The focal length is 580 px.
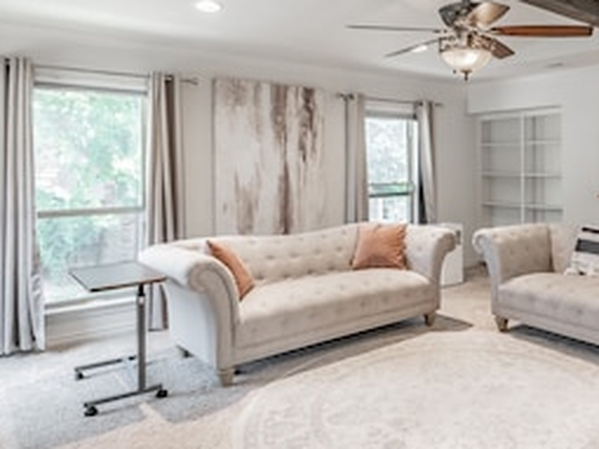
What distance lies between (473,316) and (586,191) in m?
1.91

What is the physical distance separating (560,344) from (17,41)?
4.52 m

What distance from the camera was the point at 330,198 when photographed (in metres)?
6.13

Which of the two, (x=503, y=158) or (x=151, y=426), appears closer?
(x=151, y=426)

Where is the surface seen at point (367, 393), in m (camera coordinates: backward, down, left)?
(-3.47, 0.98, -0.44)

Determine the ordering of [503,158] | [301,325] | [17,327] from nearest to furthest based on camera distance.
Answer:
[301,325], [17,327], [503,158]

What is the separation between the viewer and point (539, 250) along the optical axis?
458 cm

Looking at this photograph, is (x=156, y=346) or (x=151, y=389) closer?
(x=151, y=389)

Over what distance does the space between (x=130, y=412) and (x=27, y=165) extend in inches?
81.1

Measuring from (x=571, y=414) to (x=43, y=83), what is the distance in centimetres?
435

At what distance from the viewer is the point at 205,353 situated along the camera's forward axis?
4.01 meters

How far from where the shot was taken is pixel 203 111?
545 centimetres

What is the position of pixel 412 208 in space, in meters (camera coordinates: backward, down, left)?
(-6.73, -0.20, -1.39)

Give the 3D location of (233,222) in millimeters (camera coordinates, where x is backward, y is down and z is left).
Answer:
(-5604, -45, 498)

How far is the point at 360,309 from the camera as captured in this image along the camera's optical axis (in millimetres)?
4353

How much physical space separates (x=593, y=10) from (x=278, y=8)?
7.15 ft

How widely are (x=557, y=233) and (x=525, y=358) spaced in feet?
4.55

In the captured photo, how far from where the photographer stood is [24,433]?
3516 millimetres

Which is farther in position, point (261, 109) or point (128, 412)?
point (261, 109)

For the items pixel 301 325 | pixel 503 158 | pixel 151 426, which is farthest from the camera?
pixel 503 158

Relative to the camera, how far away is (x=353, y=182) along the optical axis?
6.19 metres

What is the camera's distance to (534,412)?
117 inches

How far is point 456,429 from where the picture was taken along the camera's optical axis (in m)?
2.91
